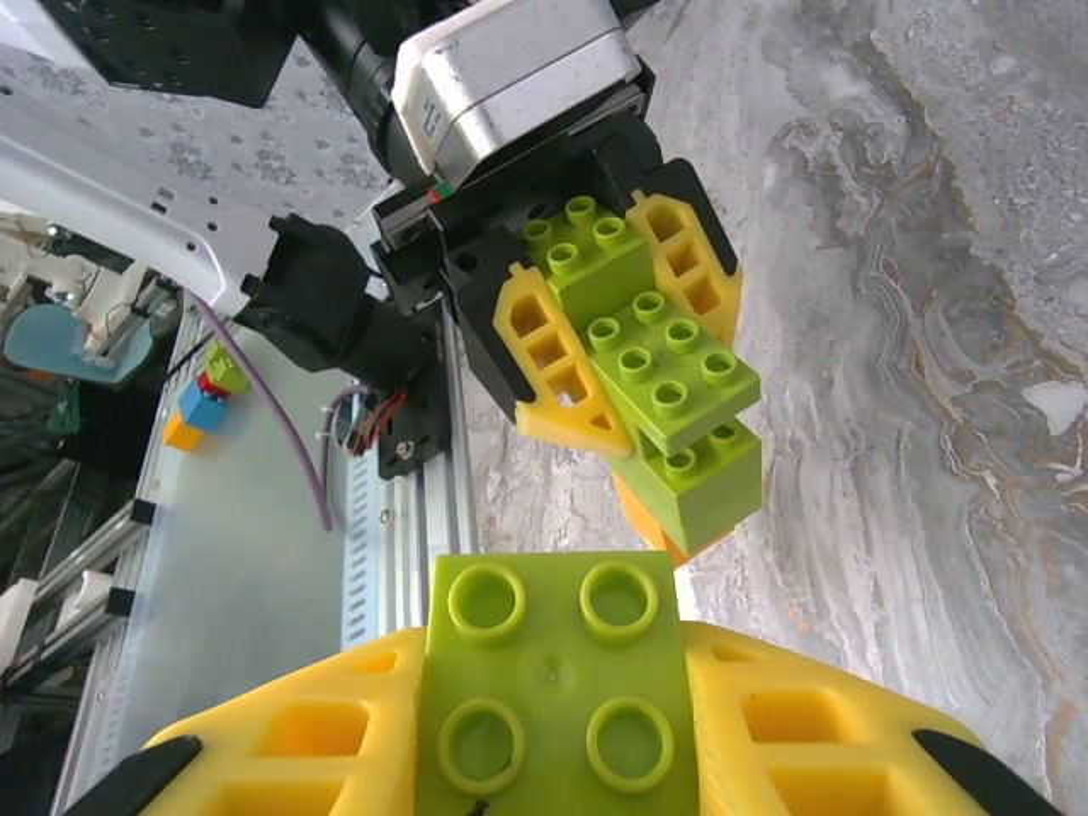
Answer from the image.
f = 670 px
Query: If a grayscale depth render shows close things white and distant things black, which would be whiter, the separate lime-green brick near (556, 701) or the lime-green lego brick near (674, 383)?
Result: the separate lime-green brick
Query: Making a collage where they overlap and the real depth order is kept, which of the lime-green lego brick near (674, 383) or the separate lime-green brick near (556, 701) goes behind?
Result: the lime-green lego brick
